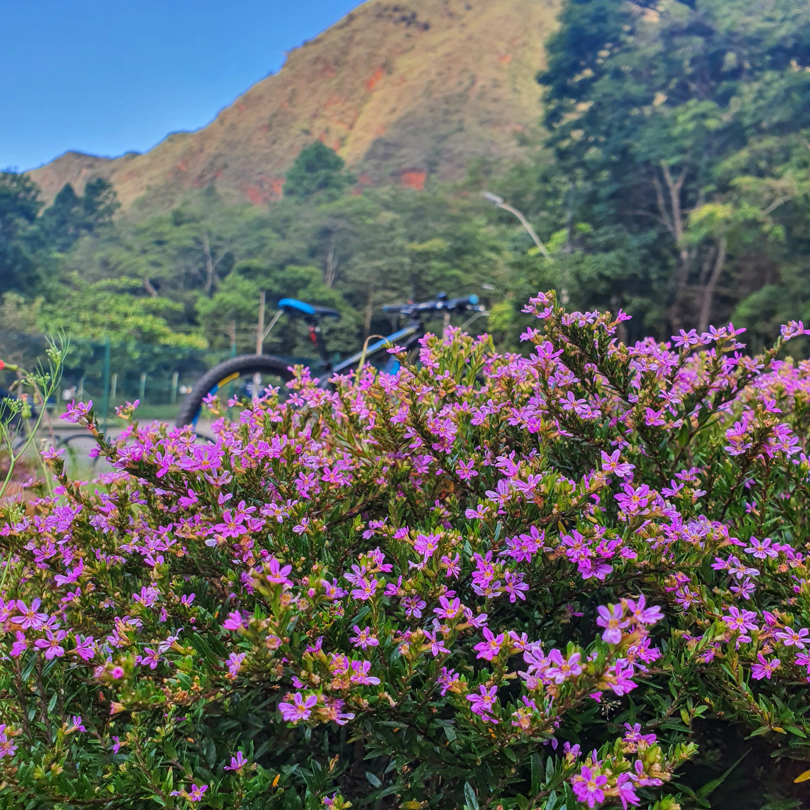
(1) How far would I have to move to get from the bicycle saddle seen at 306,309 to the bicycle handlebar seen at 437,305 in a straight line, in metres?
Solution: 0.69
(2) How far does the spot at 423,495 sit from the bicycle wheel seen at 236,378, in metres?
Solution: 1.97
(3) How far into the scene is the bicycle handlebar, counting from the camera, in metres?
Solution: 3.62
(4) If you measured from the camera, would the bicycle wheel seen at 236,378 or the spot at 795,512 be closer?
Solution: spot at 795,512
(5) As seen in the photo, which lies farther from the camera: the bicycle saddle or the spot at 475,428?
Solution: bicycle saddle
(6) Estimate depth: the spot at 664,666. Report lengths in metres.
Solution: 1.61
